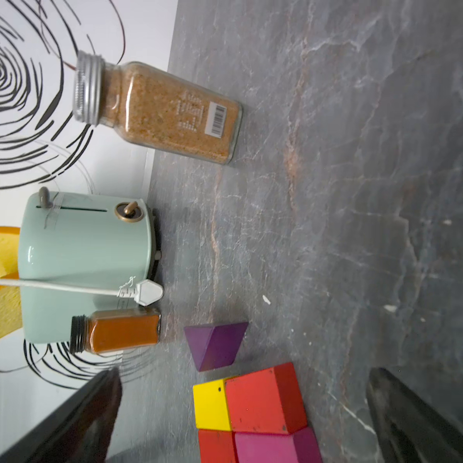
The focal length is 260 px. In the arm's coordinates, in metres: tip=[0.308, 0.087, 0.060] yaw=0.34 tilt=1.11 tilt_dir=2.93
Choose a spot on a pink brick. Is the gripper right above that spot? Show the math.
Pink brick: pixel (257, 447)
Going straight down, the gripper lands at: (345, 348)
Error right in the image ≈ -0.044 m
Error up in the image ≈ -0.063 m
Image right, in the arm's axes = (cos(yaw), sin(yaw)) = (cos(0.34), sin(0.34)) = (0.943, 0.333)
Image up, in the arm's axes = (-sin(yaw), cos(yaw)) = (-0.333, 0.943)
Move = error right × image right + error up × image up = -0.044 × (0.943, 0.333) + (-0.063) × (-0.333, 0.943) = (-0.021, -0.074) m
New position = tip + move = (0.308, 0.087) + (-0.021, -0.074) = (0.287, 0.013) m
Distance to move = √((-0.021)² + (-0.074)²) = 0.077 m
Lined up (within 0.02 m)? 0.077 ≥ 0.02, so no
